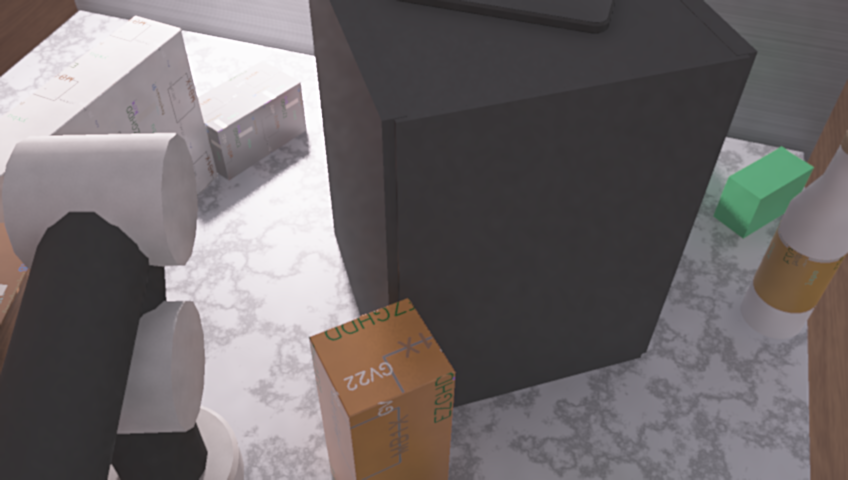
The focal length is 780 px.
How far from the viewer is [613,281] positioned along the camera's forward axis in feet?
2.09

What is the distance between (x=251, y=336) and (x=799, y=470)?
0.50m

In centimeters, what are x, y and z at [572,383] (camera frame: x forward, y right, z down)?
(72.3, 13.7, 13.2)

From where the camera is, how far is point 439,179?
0.49 metres

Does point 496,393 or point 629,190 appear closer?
point 629,190

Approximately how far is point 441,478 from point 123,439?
0.766 ft

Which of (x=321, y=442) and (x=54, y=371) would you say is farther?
(x=321, y=442)

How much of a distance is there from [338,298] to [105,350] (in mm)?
355

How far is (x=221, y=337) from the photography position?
2.477ft

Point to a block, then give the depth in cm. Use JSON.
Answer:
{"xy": [761, 191], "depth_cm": 81.5}

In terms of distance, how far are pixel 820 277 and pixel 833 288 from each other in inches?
54.40

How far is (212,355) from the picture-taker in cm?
74.1

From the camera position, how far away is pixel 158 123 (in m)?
0.78

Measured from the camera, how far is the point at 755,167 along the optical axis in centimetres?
84.1

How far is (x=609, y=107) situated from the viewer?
1.621 feet

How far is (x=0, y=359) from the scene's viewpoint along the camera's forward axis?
501mm

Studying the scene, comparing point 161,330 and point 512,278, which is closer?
point 161,330

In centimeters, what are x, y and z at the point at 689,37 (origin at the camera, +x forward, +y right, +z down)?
(51.5, 17.5, -13.3)
